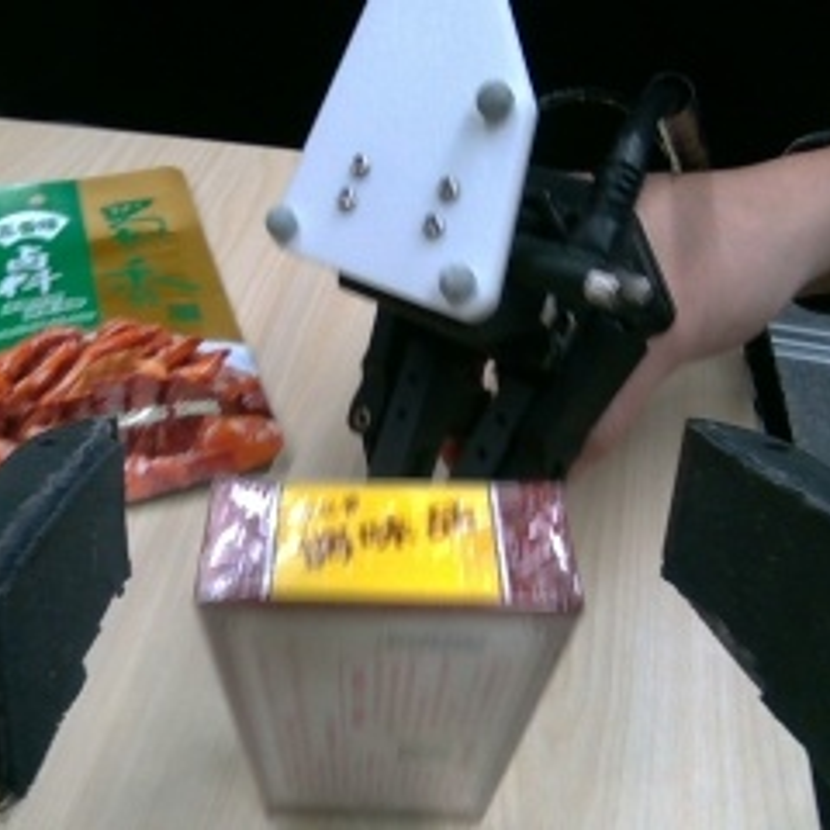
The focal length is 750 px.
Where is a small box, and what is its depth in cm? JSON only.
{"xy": [389, 589], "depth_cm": 12.1}
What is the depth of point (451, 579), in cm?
12.2
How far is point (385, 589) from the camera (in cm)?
12.1
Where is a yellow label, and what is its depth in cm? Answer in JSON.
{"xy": [385, 544], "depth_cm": 12.7}
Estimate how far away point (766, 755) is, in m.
0.212
